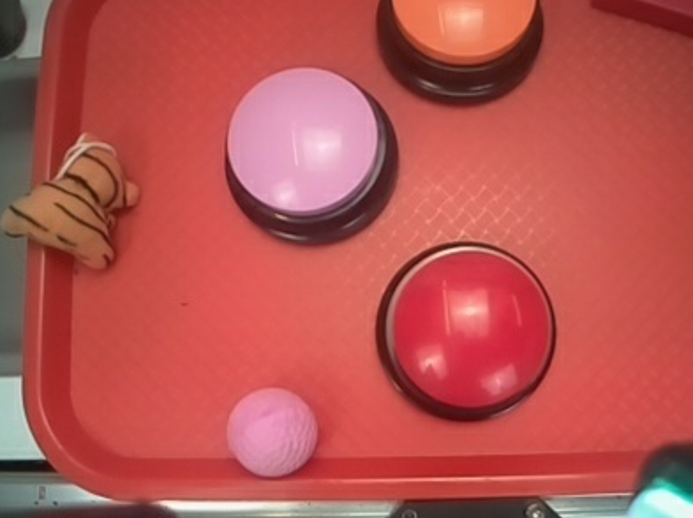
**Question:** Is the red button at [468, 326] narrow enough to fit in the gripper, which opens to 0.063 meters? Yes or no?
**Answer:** no

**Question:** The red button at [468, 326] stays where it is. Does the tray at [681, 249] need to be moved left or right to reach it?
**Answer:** left

